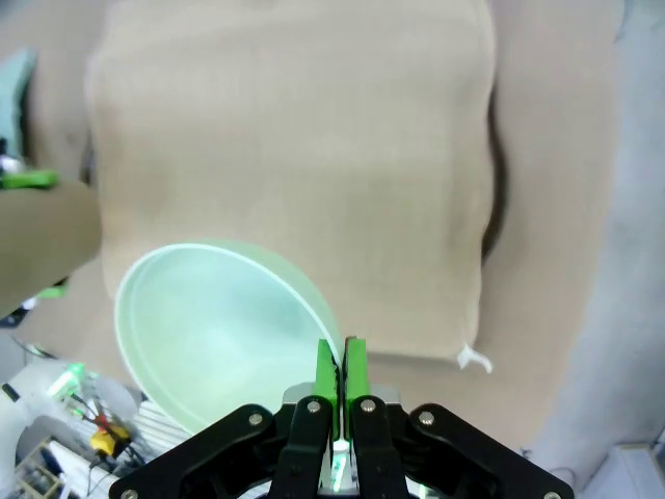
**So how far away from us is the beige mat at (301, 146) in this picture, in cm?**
About 31.7cm

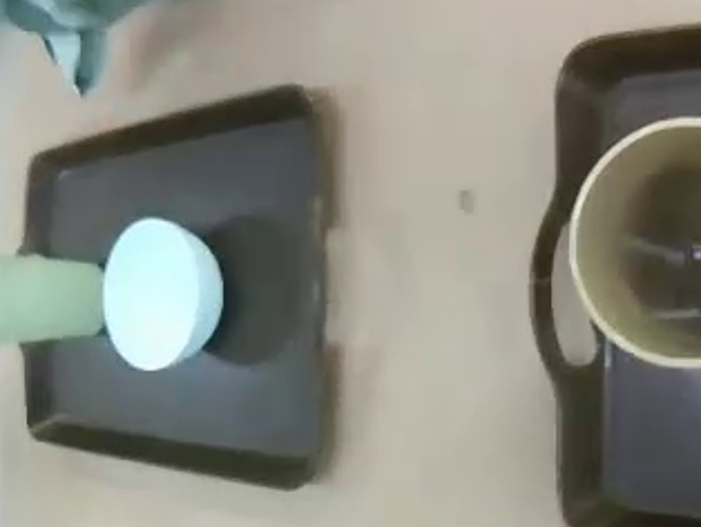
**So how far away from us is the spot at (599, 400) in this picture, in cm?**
About 44.1cm

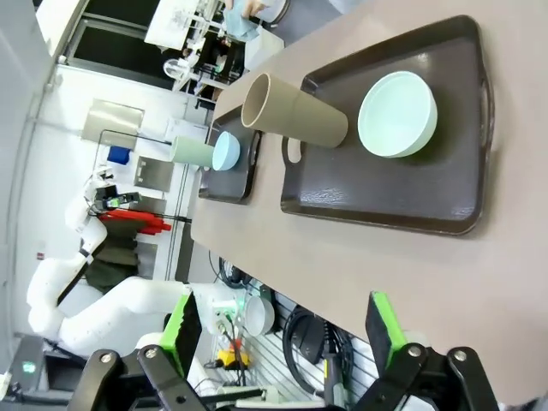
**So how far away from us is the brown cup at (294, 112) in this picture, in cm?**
About 43.4cm

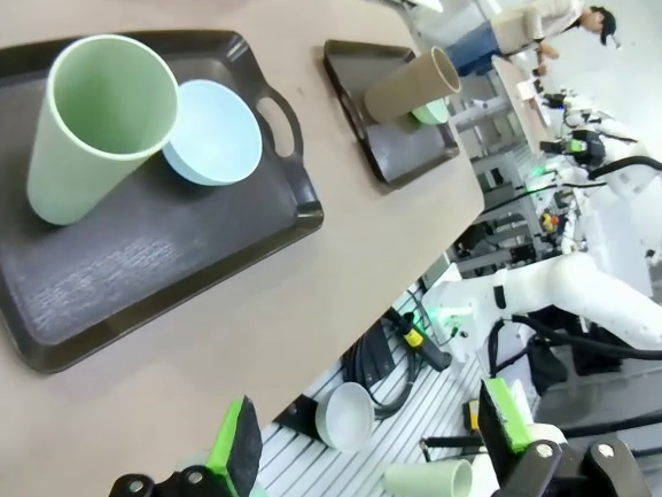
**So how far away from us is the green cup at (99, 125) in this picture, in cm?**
About 28.1cm

